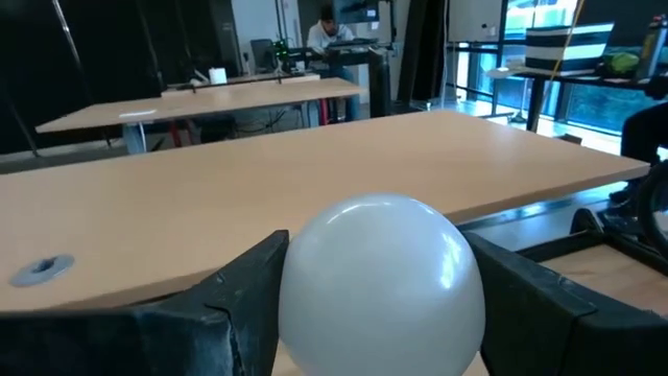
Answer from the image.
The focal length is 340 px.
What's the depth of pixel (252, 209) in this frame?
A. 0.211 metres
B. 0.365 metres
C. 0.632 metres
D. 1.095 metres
C

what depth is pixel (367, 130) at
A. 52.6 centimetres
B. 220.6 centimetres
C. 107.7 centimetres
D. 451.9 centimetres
C

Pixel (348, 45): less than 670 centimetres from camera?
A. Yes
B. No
A

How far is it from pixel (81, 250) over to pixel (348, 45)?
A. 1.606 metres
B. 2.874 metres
B

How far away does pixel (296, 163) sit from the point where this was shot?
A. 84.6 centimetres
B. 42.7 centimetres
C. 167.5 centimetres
A

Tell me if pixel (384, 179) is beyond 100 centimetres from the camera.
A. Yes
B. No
B

